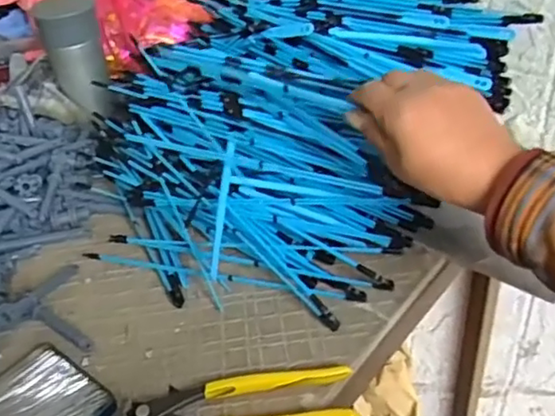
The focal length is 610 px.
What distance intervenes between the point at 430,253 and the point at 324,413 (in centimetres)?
20.0

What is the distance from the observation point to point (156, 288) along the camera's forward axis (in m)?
0.557

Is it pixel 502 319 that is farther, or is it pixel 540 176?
pixel 502 319

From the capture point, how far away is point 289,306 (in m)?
0.532

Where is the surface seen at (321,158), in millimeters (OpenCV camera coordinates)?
(39, -44, 544)

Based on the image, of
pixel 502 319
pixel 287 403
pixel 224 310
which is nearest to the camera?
pixel 287 403

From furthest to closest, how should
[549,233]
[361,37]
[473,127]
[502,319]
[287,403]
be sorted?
1. [502,319]
2. [361,37]
3. [287,403]
4. [473,127]
5. [549,233]

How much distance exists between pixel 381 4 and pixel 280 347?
0.355 m

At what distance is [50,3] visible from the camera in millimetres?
685

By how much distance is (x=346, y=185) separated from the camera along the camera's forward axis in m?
0.540

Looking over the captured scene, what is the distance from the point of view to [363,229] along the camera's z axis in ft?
1.767

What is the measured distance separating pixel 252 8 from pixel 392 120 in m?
0.318

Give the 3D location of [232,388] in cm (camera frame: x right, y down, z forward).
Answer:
(-3.4, 13.4, 46.0)

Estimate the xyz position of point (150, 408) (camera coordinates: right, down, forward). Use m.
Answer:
(-0.091, 0.143, 0.444)

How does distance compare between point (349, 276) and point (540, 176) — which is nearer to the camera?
point (540, 176)

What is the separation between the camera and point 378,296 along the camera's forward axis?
1.751 ft

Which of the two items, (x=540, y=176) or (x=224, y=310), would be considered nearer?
(x=540, y=176)

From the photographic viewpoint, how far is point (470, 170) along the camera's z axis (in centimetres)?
38.5

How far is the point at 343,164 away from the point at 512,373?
502mm

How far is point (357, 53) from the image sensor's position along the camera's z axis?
58.4 cm

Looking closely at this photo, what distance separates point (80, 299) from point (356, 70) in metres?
0.335

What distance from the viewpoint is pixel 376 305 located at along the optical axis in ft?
1.736

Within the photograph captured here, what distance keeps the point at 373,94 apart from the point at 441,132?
58mm
